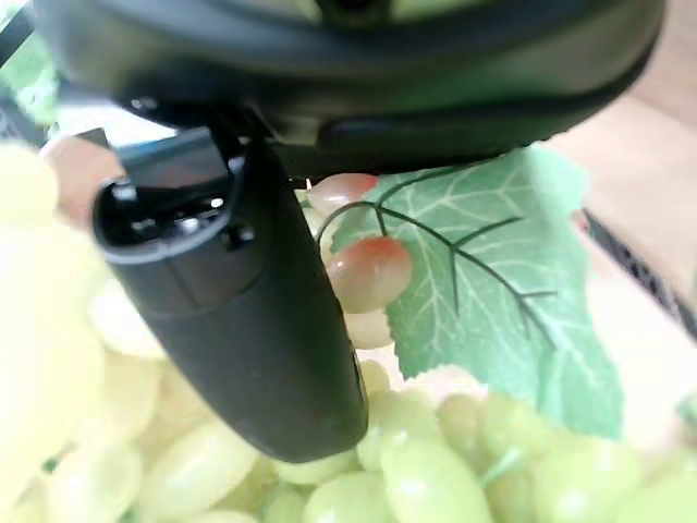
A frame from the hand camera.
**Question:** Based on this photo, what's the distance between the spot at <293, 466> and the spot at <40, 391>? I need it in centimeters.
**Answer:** 6.4 cm

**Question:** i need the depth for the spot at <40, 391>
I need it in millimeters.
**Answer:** 79 mm

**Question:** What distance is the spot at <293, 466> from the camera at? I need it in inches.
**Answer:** 3.4 in

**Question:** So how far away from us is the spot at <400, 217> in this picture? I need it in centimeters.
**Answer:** 8.7 cm

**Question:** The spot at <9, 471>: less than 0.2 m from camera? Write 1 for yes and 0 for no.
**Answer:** 1

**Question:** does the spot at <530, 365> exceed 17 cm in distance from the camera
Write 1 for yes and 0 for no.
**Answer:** 0

